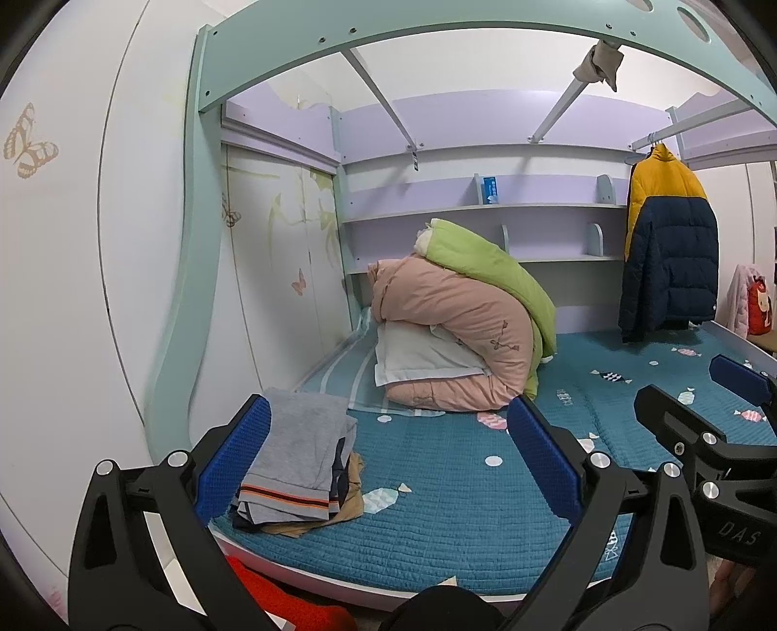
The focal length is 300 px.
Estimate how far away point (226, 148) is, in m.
0.626
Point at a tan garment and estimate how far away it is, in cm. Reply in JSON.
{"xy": [352, 509], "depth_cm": 49.4}
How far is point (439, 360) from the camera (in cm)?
85.3
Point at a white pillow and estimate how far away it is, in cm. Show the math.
Pixel: (411, 351)
Edge pixels: (427, 326), (433, 378)
Span in pixels = √((433 - 427)² + (378 - 326)²) = 52 px
Real span ≈ 15.9 cm
Distance = focal length · real span / span in pixels = 300 · 15.9 / 52 = 91.7 cm
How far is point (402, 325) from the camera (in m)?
0.938
